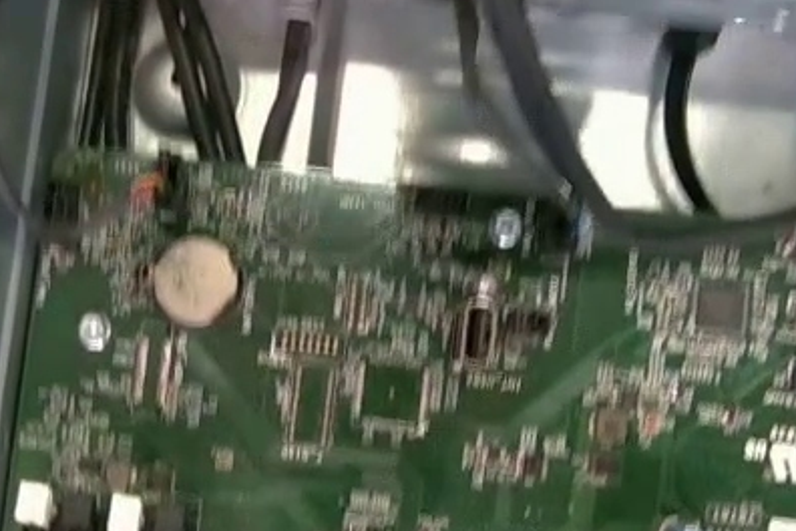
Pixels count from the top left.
**How much is the width of the round silver coin battery at (197, 278) in m? Format: JSON**
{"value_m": 0.021}

**Between the green circuit board at (380, 399) and the round silver coin battery at (197, 278), how far is it in m? Format: JSON**
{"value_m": 0.051}

**Could you estimate how far the green circuit board at (380, 399) is from the camera in m? Format: JSON**
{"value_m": 0.188}

